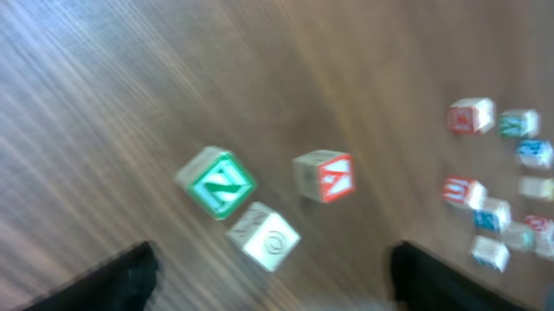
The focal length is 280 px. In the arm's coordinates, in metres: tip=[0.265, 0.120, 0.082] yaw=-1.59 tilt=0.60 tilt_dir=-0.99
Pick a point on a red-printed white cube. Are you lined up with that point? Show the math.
Red-printed white cube: at (464, 193)
Going straight down, the gripper lands at: (212, 201)
Error right in the picture ≈ 0.298 m
Error up in the picture ≈ -0.035 m (as if seen from straight overhead; perspective puts the point's pixel above the landing spot)
Picture right, in the arm's axes = (cos(yaw), sin(yaw)) = (cos(-1.59), sin(-1.59)) = (-0.019, -1.000)
Picture up, in the arm's axes = (-sin(yaw), cos(yaw)) = (1.000, -0.019)
Move = error right × picture right + error up × picture up = 0.298 × (-0.019, -1.000) + (-0.035) × (1.000, -0.019) = (-0.041, -0.297) m
Target = tip + move = (0.265, 0.120) + (-0.041, -0.297) = (0.224, -0.177) m
Length of the move = √((-0.041)² + (-0.297)²) = 0.300 m
Lined up (within 0.02 m)? 0.300 ≥ 0.02, so no
